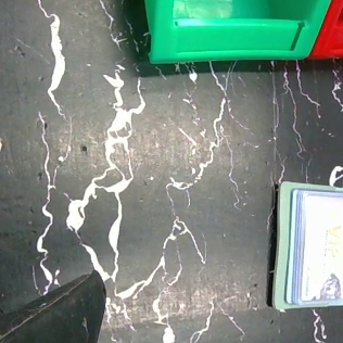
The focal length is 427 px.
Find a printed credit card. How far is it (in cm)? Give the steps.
Location: (328, 251)
Opposite edges: (323, 300), (328, 193)
Size in the image = √((328 − 323)² + (300 − 193)²) = 107 px
Physical size ≈ 8.8 cm
Depth = focal length × physical size ÷ size in the image = 427 × 8.8 ÷ 107 = 35.1 cm
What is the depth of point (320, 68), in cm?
35.7
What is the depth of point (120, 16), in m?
0.289
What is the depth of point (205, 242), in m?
0.323
